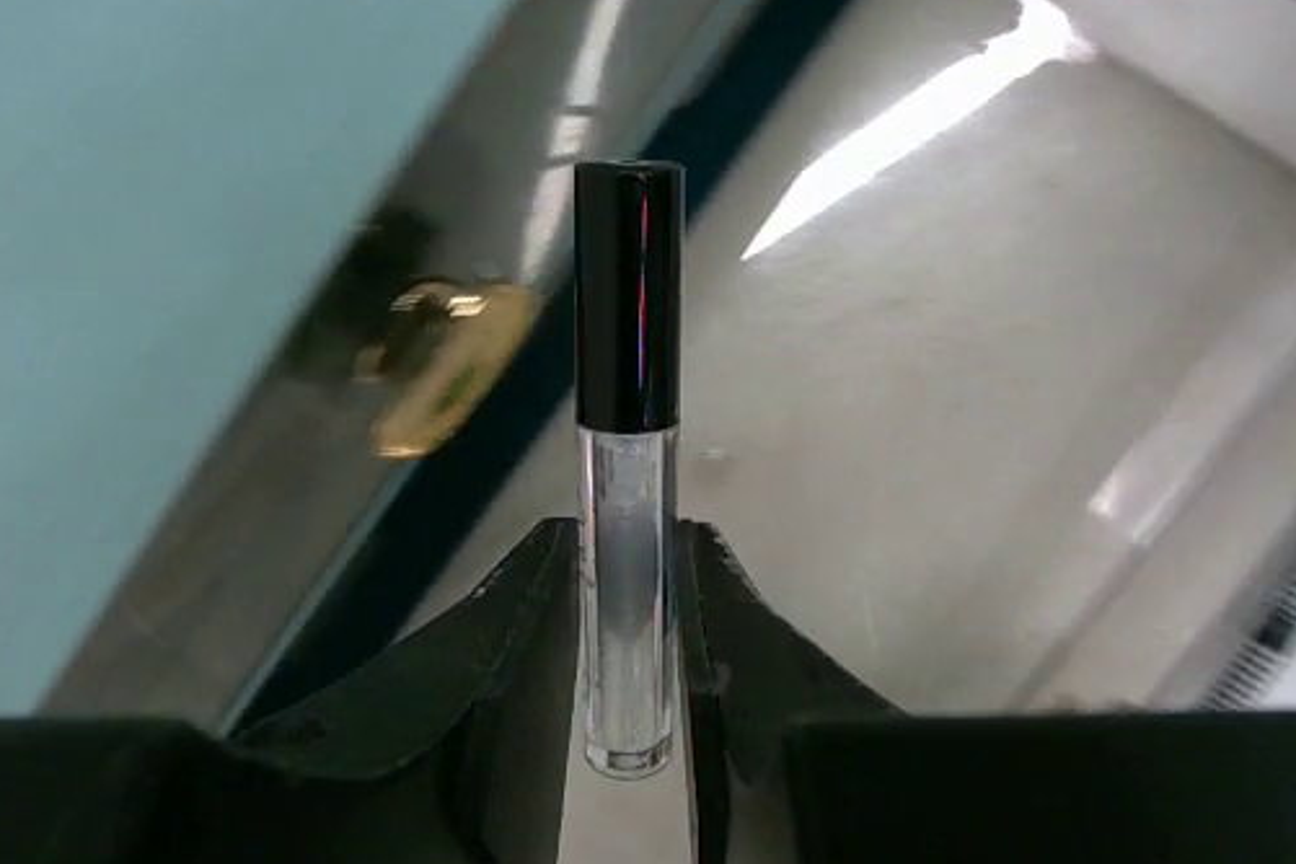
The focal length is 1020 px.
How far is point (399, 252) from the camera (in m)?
0.175
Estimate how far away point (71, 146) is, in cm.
16.0
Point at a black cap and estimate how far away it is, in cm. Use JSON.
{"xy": [629, 200], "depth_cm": 12.6}
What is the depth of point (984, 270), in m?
0.286
